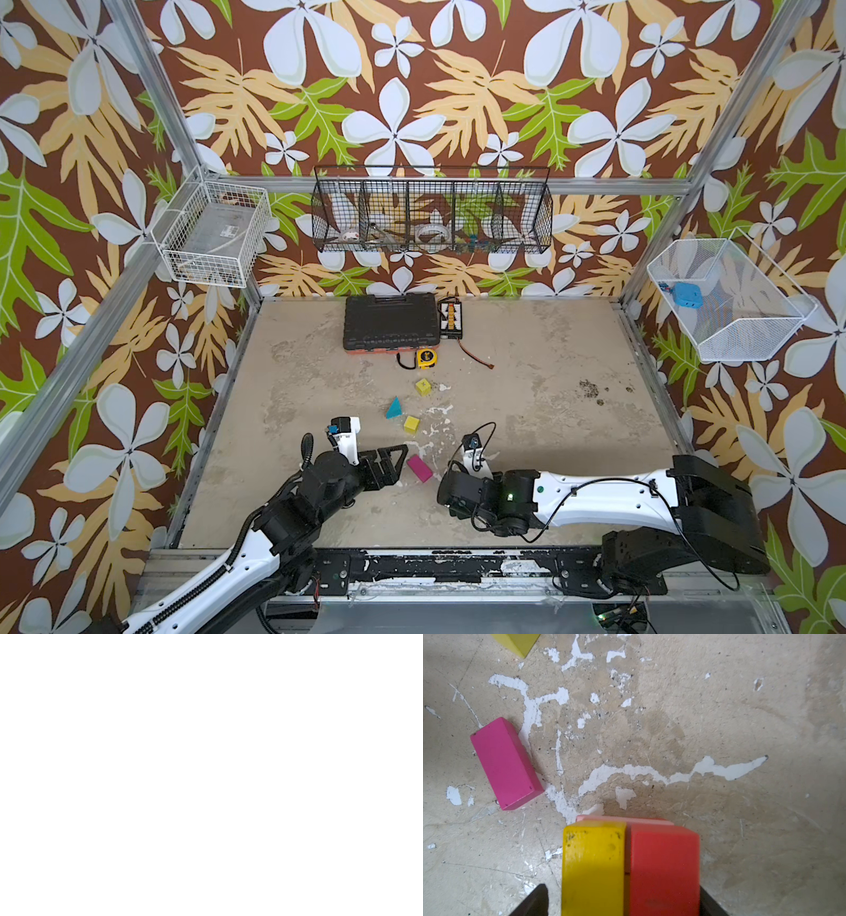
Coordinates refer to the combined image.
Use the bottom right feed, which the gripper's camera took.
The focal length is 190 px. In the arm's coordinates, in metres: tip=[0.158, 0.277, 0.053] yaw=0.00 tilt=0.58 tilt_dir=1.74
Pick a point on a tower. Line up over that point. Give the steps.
Tower: at (627, 868)
Spot straight below the gripper: (614, 895)
Offset right in the picture ≈ 0.007 m
Offset up in the picture ≈ 0.016 m
Picture right, in the arm's axes = (cos(yaw), sin(yaw)) = (cos(0.00), sin(0.00)) = (1.000, 0.000)
Picture up, in the arm's axes = (-sin(yaw), cos(yaw)) = (0.000, 1.000)
Move = offset right × picture right + offset up × picture up = 0.007 × (1.000, 0.000) + 0.016 × (0.000, 1.000) = (0.007, 0.016) m
Target = tip + move = (0.158, 0.277) + (0.007, 0.016) = (0.165, 0.293) m
Length of the move = √(0.007² + 0.016²) = 0.017 m
Lined up to begin with (within 0.02 m)? 0.017 < 0.02, so yes
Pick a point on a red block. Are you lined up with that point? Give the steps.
Red block: at (664, 882)
Spot straight below the gripper: (614, 895)
Offset right in the picture ≈ 0.023 m
Offset up in the picture ≈ 0.012 m
Picture right, in the arm's axes = (cos(yaw), sin(yaw)) = (cos(0.00), sin(0.00)) = (1.000, 0.000)
Picture up, in the arm's axes = (-sin(yaw), cos(yaw)) = (0.000, 1.000)
Move = offset right × picture right + offset up × picture up = 0.023 × (1.000, 0.000) + 0.012 × (0.000, 1.000) = (0.023, 0.012) m
Target = tip + move = (0.158, 0.277) + (0.023, 0.012) = (0.181, 0.289) m
Length of the move = √(0.023² + 0.012²) = 0.026 m
Lined up (within 0.02 m)? 0.026 ≥ 0.02, so no
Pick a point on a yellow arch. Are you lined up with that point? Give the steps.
Yellow arch: at (593, 882)
Spot straight below the gripper: (614, 895)
Offset right in the picture ≈ -0.008 m
Offset up in the picture ≈ 0.010 m
Picture right, in the arm's axes = (cos(yaw), sin(yaw)) = (cos(0.00), sin(0.00)) = (1.000, 0.000)
Picture up, in the arm's axes = (-sin(yaw), cos(yaw)) = (0.000, 1.000)
Move = offset right × picture right + offset up × picture up = -0.008 × (1.000, 0.000) + 0.010 × (0.000, 1.000) = (-0.008, 0.010) m
Target = tip + move = (0.158, 0.277) + (-0.008, 0.010) = (0.150, 0.287) m
Length of the move = √((-0.008)² + 0.010²) = 0.013 m
Lined up (within 0.02 m)? 0.013 < 0.02, so yes
